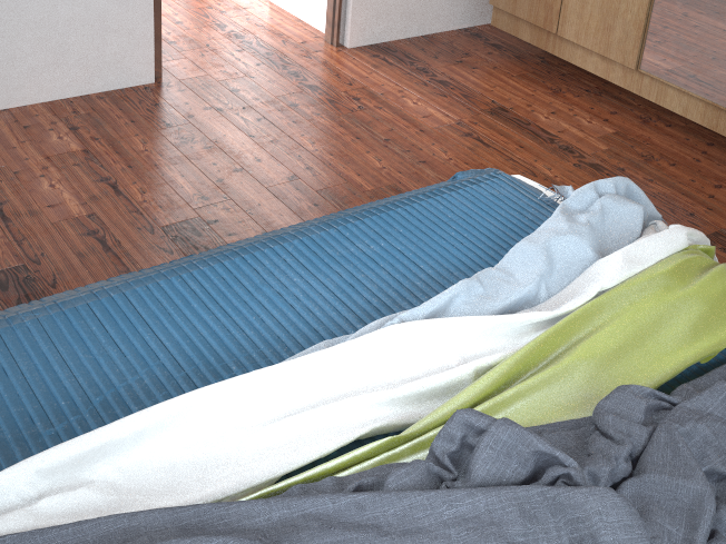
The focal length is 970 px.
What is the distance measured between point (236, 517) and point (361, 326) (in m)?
0.68

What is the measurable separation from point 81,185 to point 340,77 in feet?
4.34

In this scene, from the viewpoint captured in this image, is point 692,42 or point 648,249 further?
point 692,42

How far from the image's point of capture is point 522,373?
1.96 meters

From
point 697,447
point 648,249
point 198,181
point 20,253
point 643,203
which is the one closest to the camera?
point 697,447

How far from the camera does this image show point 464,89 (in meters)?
4.04

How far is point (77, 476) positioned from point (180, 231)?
1.38 m

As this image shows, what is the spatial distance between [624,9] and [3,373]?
2756 millimetres

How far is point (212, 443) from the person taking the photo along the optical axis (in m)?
1.77

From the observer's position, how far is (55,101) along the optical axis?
3642 mm

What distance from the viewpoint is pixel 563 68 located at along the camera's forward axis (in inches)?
171

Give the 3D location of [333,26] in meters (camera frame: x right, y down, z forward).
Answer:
(-0.14, -1.11, 4.31)

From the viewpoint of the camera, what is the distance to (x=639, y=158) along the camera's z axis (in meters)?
3.62

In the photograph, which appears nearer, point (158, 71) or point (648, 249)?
point (648, 249)

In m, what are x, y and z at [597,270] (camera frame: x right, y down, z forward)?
(0.54, 0.00, 2.26)

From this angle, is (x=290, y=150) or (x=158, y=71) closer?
(x=290, y=150)

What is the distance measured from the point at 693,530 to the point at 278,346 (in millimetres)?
881

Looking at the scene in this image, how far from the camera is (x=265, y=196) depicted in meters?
3.17

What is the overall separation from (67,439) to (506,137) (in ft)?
7.54

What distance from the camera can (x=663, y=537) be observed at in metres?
1.54

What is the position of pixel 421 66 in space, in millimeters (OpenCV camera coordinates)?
(259, -910, 4227)

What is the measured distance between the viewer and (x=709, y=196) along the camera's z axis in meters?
3.40

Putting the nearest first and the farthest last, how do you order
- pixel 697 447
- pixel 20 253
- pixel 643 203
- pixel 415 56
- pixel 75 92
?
pixel 697 447
pixel 643 203
pixel 20 253
pixel 75 92
pixel 415 56
